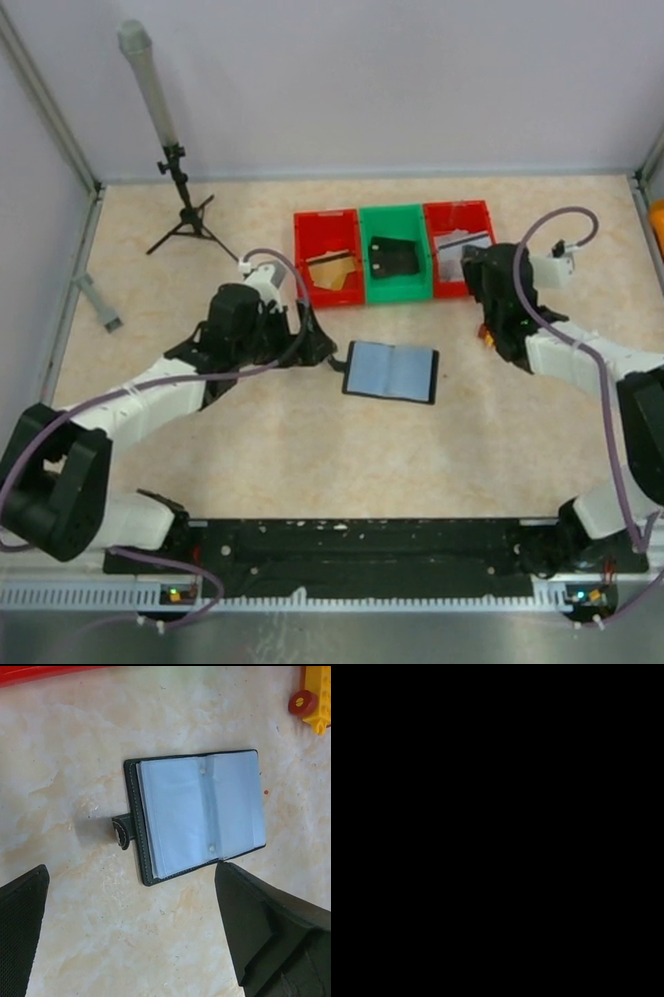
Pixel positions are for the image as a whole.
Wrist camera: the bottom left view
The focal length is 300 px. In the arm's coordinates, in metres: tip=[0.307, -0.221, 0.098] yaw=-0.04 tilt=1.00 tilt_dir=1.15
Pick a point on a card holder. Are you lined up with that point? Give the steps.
Card holder: at (198, 813)
Going straight down, the gripper lands at: (81, 860)
Error right in the image ≈ 0.105 m
Error up in the image ≈ 0.039 m
Image right, in the arm's axes = (cos(yaw), sin(yaw)) = (cos(-0.04), sin(-0.04)) = (0.999, -0.040)
Image up, in the arm's axes = (-sin(yaw), cos(yaw)) = (0.040, 0.999)
Move = error right × image right + error up × image up = 0.105 × (0.999, -0.040) + 0.039 × (0.040, 0.999) = (0.106, 0.035) m
Goal = tip + move = (0.307, -0.221) + (0.106, 0.035) = (0.413, -0.186) m
Length of the move = √(0.106² + 0.035²) = 0.112 m
Lined up (within 0.02 m)? 0.112 ≥ 0.02, so no
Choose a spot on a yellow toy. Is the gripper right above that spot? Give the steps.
Yellow toy: at (317, 697)
Going straight down, the gripper lands at: (81, 860)
Error right in the image ≈ 0.256 m
Error up in the image ≈ 0.172 m
Image right, in the arm's axes = (cos(yaw), sin(yaw)) = (cos(-0.04), sin(-0.04)) = (0.999, -0.040)
Image up, in the arm's axes = (-sin(yaw), cos(yaw)) = (0.040, 0.999)
Move = error right × image right + error up × image up = 0.256 × (0.999, -0.040) + 0.172 × (0.040, 0.999) = (0.263, 0.162) m
Goal = tip + move = (0.307, -0.221) + (0.263, 0.162) = (0.570, -0.059) m
Length of the move = √(0.263² + 0.162²) = 0.309 m
Lined up (within 0.02 m)? 0.309 ≥ 0.02, so no
